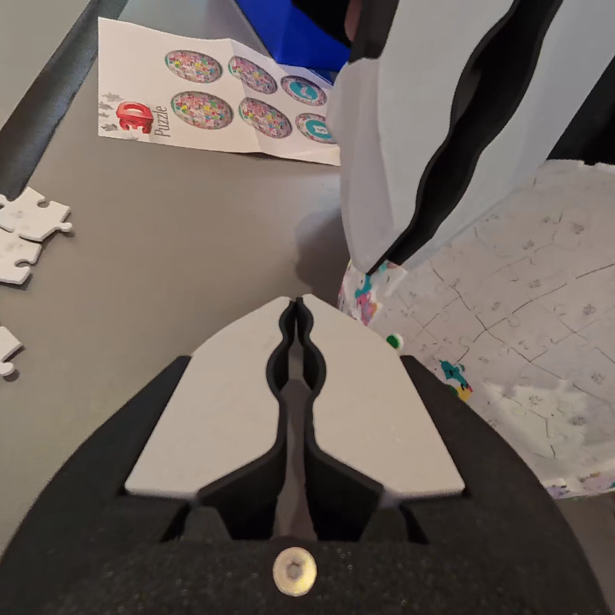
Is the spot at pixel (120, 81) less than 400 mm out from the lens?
Yes
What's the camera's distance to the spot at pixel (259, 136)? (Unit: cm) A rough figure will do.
28 cm
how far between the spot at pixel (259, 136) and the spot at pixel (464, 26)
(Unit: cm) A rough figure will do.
22 cm
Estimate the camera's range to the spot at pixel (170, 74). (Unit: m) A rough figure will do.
0.29 m
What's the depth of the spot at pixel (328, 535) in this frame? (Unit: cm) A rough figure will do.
15 cm
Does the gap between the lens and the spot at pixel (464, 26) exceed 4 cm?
Yes
